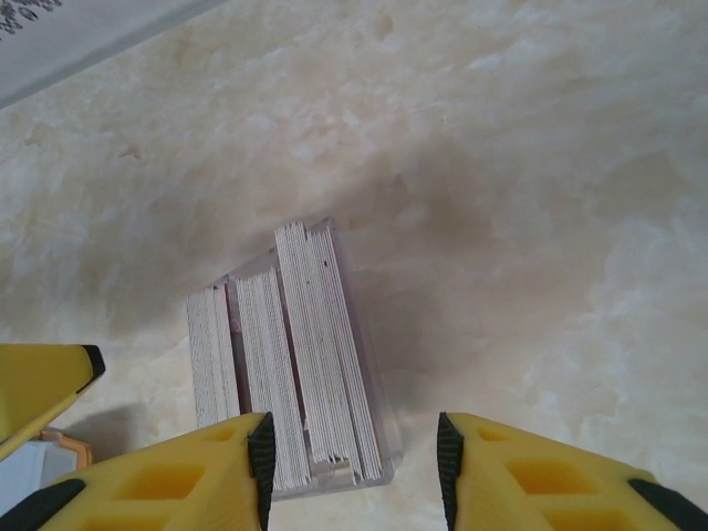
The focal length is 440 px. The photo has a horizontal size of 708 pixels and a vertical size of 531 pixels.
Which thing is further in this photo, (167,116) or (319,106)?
(167,116)

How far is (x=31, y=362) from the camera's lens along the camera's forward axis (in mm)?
156

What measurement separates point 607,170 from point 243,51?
0.264 metres

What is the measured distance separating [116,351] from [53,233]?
146mm

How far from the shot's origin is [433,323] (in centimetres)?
21.6

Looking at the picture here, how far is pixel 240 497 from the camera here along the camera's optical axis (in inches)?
2.97

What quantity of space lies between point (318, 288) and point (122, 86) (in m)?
0.346

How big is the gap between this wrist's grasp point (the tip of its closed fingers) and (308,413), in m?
0.054

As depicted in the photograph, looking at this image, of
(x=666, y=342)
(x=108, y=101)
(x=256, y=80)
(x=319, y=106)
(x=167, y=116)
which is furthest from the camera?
(x=108, y=101)

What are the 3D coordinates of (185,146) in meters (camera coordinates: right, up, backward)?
(-0.128, 0.094, -0.328)

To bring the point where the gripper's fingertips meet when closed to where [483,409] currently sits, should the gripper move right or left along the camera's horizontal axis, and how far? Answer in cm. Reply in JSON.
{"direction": "right", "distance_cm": 5.8}

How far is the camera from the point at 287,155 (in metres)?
0.282

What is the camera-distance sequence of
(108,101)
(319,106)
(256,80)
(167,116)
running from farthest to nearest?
(108,101) → (167,116) → (256,80) → (319,106)

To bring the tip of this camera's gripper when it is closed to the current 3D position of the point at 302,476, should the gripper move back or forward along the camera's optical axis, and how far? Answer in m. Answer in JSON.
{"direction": "forward", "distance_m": 0.061}

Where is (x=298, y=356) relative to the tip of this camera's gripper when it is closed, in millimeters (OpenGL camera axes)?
(-20, 6, -57)

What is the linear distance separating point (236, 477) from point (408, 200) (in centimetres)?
18.7

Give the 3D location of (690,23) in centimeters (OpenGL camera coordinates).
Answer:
(15.4, 11.3, -19.7)

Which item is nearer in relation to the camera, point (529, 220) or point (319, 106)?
point (529, 220)

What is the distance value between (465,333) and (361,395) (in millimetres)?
85

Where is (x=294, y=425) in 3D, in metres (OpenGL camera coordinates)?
(-0.022, -0.057, -0.160)

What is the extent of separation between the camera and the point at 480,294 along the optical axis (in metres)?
0.209

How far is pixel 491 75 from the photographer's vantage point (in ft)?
0.766

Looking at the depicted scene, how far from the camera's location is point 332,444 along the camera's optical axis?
13.8cm

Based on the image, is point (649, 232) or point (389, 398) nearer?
point (649, 232)

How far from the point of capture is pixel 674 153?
0.616 feet

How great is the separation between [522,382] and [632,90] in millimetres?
145

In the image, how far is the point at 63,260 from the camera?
1.183 ft
